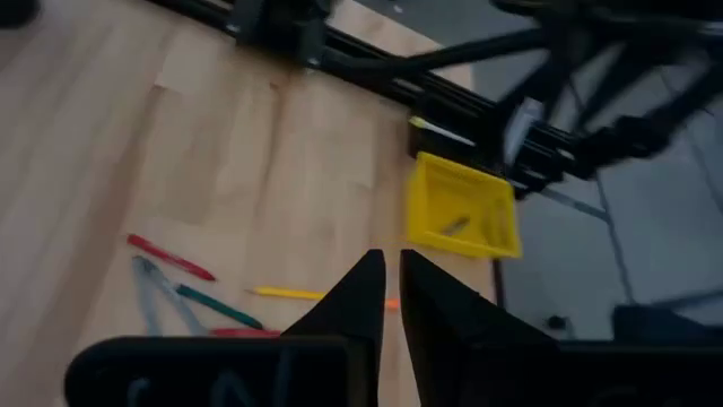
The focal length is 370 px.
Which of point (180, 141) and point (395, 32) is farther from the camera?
point (395, 32)

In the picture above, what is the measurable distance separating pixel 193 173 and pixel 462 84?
0.49 meters

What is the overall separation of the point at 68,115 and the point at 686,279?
3.18 meters

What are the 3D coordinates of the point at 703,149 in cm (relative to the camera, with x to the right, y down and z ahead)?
(320.9, -53.9, 342.4)

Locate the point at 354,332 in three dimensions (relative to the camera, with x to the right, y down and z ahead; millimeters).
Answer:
(-2, 21, 60)

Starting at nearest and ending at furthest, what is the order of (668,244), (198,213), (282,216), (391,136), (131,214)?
1. (131,214)
2. (198,213)
3. (282,216)
4. (391,136)
5. (668,244)

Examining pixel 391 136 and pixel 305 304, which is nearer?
pixel 305 304

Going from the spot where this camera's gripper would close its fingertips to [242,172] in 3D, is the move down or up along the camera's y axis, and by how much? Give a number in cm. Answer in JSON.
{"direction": "up", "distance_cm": 5.7}

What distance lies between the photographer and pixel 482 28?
2.57 metres

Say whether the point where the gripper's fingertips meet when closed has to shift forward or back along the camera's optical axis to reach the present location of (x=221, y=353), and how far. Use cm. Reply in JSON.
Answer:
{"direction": "back", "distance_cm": 7.5}

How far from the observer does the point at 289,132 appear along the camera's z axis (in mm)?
457

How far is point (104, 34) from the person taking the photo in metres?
0.40

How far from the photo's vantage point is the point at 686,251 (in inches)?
98.91

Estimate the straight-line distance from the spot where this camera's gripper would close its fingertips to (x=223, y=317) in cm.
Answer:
28.4

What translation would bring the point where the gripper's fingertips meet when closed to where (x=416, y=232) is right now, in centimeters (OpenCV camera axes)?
(5.5, 1.2, 34.5)

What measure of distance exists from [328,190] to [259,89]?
0.16 metres

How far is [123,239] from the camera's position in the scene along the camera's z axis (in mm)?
329

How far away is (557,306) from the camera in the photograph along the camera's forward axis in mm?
1744

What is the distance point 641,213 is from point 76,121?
9.898ft

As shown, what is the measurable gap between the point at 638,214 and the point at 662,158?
0.90 m

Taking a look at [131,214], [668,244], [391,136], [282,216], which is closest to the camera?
[131,214]

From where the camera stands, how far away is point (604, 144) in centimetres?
66.0

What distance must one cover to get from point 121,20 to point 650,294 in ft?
8.85

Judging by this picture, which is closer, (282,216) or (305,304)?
(305,304)

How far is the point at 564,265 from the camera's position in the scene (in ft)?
6.19

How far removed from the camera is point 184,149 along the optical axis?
1.270 feet

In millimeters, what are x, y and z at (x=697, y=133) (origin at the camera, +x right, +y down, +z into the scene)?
(3249, -709, 3524)
